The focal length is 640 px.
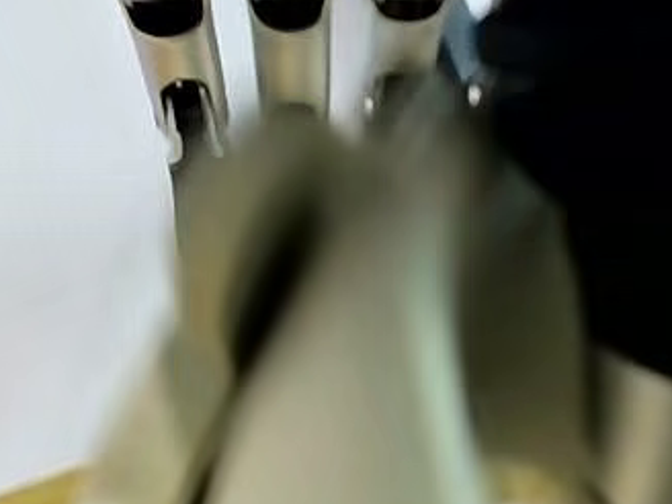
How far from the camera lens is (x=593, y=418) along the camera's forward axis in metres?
0.079

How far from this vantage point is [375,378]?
6.6 cm

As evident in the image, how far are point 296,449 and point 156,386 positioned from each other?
0.027 m

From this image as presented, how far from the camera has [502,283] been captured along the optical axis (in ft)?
0.264

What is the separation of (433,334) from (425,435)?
12 mm

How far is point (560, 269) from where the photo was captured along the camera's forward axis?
0.265 feet

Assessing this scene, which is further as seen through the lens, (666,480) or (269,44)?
(269,44)

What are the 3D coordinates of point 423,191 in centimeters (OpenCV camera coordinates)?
(1.0, -0.7, 7.4)

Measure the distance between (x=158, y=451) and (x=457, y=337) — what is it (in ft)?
0.131

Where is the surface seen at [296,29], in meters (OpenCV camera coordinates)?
(-0.009, -0.050, 0.145)

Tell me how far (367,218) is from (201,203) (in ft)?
0.081

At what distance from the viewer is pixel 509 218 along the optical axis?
78 millimetres

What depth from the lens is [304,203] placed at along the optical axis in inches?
2.94

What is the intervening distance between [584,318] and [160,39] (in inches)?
4.67

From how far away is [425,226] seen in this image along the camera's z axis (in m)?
0.073

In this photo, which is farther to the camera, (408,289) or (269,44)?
(269,44)

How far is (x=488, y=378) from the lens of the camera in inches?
3.22

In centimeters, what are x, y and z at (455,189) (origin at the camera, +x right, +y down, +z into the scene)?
(1.4, -0.7, 7.4)

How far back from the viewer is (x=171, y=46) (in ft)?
0.501
